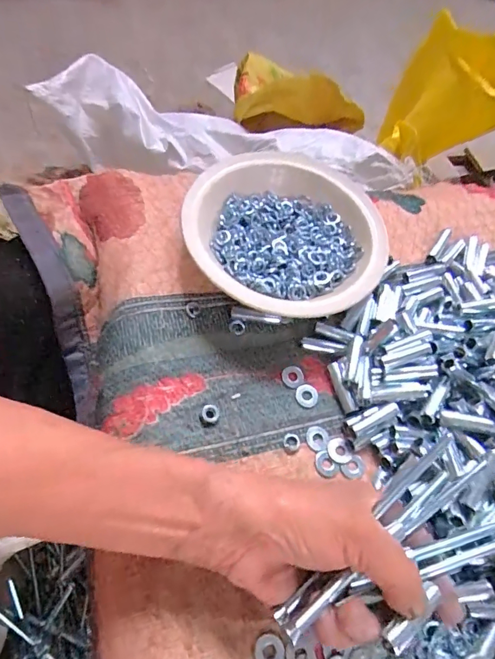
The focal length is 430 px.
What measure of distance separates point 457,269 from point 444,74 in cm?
62.6

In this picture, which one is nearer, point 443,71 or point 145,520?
point 145,520

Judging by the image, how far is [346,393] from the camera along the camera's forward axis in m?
0.344

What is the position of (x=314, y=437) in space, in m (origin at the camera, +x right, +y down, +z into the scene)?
(0.051, 0.083, 0.333)

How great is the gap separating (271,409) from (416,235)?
24.0cm

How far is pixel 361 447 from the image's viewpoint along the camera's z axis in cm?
32.8

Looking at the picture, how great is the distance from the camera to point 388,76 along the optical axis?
1.773 meters

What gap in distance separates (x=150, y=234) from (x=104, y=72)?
21.90 inches

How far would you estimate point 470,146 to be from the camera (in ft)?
3.908

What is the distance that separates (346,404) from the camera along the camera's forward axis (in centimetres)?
34.2

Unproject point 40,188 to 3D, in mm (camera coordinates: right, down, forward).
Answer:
(-185, -127, 388)

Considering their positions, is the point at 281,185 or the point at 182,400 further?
the point at 281,185

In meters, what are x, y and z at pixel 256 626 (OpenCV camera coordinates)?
(0.006, 0.184, 0.267)

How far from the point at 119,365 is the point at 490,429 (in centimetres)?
27.5

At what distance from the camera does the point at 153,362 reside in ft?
1.077

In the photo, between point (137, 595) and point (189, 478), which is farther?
point (137, 595)

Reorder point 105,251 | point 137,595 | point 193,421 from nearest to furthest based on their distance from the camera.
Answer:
point 137,595 < point 193,421 < point 105,251

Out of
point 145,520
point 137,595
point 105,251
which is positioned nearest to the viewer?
point 145,520

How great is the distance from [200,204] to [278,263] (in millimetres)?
81

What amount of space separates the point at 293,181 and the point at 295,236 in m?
0.061

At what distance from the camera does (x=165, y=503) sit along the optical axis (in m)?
0.231

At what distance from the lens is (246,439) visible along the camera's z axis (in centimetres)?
32.2

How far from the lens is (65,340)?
0.377m
